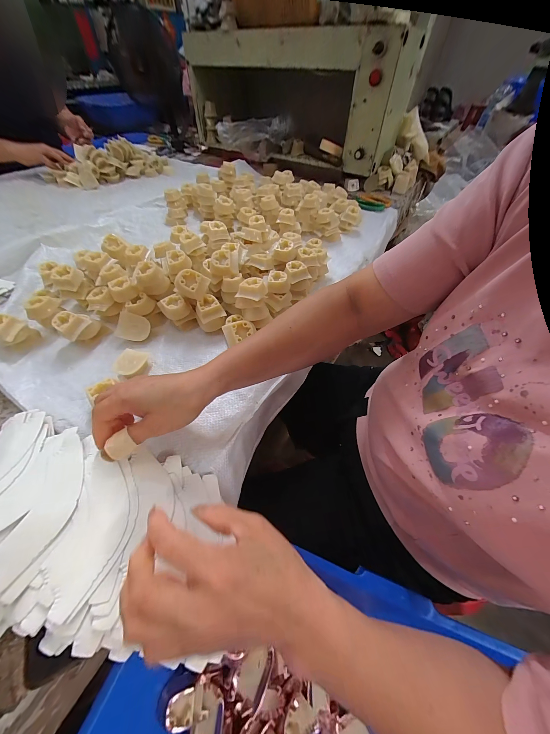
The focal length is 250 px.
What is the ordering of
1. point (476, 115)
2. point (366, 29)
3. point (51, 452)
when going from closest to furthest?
point (51, 452) < point (366, 29) < point (476, 115)

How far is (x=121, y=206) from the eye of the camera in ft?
2.155

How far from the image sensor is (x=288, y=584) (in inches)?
6.56

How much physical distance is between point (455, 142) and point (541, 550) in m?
1.851

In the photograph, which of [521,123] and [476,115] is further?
[476,115]

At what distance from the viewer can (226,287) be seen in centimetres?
39.4

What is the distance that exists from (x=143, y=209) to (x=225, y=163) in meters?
0.256

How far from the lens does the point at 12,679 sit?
0.606 ft

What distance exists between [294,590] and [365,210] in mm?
851

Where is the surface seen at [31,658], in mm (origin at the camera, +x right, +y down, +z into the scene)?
(-176, 211, 182)

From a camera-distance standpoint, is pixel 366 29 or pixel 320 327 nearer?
pixel 320 327

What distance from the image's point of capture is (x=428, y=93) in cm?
140.9

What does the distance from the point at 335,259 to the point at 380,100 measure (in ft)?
1.772

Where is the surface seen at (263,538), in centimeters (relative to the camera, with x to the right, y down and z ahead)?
(-0.8, 12.7, 18.6)

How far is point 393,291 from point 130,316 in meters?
0.362

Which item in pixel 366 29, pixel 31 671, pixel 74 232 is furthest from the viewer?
pixel 366 29

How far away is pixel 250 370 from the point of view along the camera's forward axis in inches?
10.48

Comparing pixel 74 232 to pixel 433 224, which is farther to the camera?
pixel 74 232

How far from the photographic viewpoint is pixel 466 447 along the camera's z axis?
0.193 metres

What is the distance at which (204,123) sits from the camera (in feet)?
3.156

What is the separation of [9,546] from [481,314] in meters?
0.420

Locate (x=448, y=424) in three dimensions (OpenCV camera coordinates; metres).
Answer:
(0.149, 0.049, 0.216)

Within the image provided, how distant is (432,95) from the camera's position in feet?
4.692
